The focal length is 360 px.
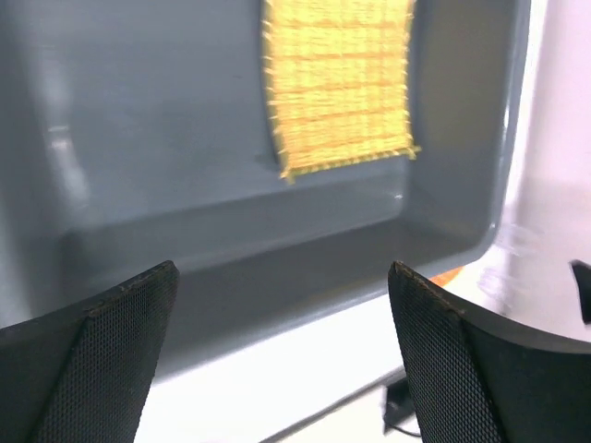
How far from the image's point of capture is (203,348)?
28.9cm

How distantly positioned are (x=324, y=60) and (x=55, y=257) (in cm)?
34.2

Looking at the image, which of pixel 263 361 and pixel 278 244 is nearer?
pixel 278 244

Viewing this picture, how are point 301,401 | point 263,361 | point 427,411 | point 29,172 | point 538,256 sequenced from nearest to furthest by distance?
point 427,411 < point 29,172 < point 263,361 < point 301,401 < point 538,256

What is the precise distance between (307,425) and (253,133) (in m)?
0.466

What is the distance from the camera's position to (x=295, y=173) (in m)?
0.439

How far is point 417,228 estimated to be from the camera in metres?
0.508

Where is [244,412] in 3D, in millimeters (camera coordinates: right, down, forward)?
(-73, 267, 513)

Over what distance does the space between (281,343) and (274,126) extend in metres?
0.299

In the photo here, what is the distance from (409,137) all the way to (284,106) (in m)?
0.199

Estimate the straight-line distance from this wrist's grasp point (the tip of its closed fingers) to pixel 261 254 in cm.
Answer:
28.9

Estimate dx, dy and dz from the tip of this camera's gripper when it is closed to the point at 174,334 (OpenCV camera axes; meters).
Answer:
(-0.093, 0.073, 0.146)

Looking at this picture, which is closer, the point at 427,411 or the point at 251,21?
the point at 427,411

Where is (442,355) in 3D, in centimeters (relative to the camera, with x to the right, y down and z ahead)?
(3.8, 3.3, 9.2)

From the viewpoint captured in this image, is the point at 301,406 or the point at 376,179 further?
the point at 301,406

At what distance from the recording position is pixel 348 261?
16.36 inches

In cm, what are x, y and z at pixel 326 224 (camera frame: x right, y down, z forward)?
(4.2, 0.0, 49.2)

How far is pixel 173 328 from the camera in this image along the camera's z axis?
0.995 feet

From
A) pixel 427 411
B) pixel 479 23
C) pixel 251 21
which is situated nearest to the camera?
pixel 427 411

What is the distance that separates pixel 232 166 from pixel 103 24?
0.176 metres

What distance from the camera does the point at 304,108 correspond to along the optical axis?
421 millimetres

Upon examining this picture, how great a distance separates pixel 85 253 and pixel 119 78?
172 millimetres

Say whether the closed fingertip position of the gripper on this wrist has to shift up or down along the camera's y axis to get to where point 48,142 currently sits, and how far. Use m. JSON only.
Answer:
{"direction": "up", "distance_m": 0.089}

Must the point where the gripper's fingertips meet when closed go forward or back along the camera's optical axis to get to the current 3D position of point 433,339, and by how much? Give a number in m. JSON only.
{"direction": "back", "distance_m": 0.052}

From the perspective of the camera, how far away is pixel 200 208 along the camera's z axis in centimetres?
40.4

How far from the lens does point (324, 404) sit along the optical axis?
596 mm

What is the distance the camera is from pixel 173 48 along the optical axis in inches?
13.88
